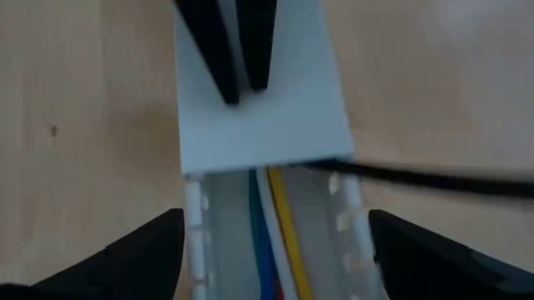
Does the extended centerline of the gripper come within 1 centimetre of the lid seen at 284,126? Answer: no
